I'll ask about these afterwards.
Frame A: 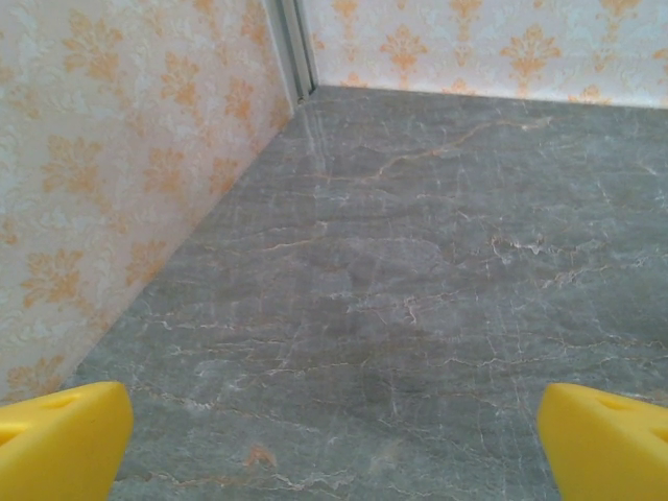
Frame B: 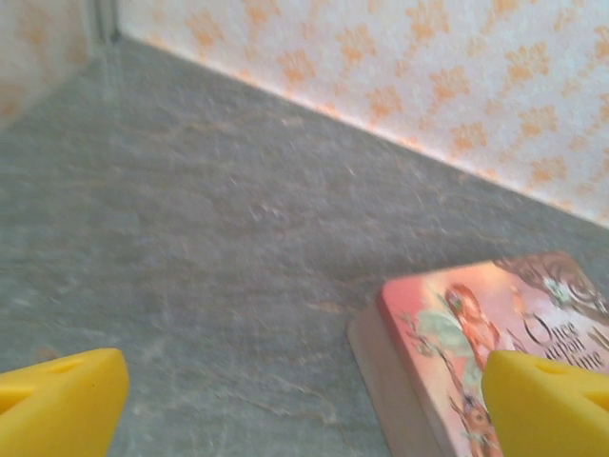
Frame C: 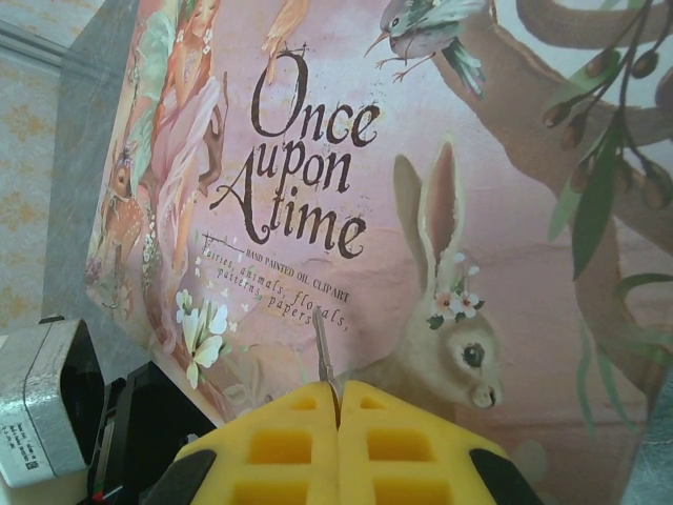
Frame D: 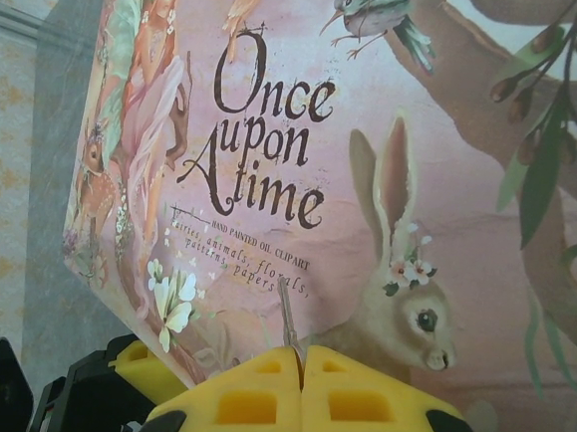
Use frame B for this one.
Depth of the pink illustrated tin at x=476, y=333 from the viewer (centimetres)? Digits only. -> 29.7
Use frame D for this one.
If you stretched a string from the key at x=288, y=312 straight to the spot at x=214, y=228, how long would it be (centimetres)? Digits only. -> 4.2
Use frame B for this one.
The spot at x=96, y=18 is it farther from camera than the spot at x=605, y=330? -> yes
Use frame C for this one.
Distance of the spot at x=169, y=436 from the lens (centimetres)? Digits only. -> 19.3
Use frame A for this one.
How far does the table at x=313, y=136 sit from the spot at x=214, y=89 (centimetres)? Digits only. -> 12.1
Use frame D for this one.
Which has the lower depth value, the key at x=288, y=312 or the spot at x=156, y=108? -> key at x=288, y=312
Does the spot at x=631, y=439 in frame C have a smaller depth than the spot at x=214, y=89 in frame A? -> yes
